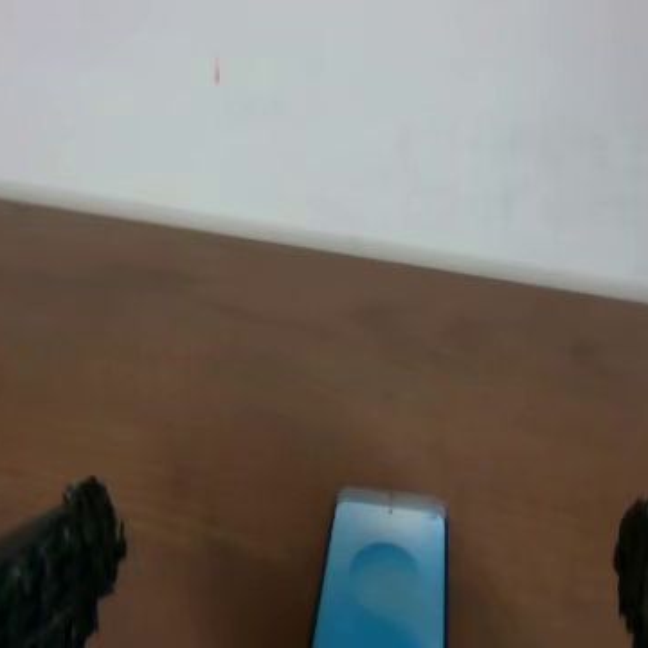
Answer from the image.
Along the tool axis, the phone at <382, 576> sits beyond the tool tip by 175 millimeters.
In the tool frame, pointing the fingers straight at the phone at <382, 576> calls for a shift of 9 millimeters to the right and 215 millimeters down.
